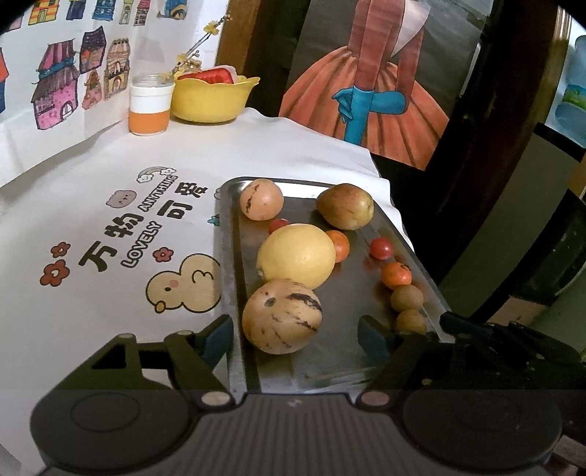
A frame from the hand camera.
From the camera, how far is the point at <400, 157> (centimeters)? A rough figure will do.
~94 cm

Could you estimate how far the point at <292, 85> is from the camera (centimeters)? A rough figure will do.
~78 cm

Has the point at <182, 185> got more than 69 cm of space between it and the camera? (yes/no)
no

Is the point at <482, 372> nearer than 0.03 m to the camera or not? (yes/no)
no

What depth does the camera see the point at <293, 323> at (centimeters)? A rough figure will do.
~16 cm

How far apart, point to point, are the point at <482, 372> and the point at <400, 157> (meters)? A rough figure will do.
~1.03 m

